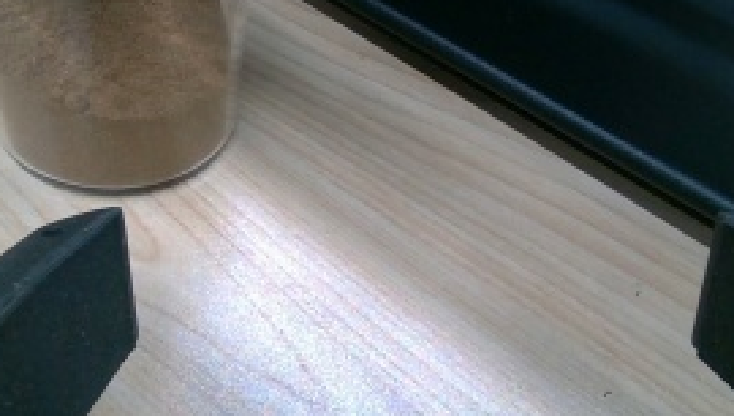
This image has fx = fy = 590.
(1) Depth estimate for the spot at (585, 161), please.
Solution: Approximately 24.1 centimetres.
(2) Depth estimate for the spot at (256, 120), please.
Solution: Approximately 22.0 centimetres.
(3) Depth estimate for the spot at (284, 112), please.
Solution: Approximately 22.5 centimetres.
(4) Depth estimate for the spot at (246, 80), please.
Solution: Approximately 23.3 centimetres.
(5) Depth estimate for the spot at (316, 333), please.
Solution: Approximately 16.9 centimetres.
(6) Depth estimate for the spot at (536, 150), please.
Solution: Approximately 24.0 centimetres.
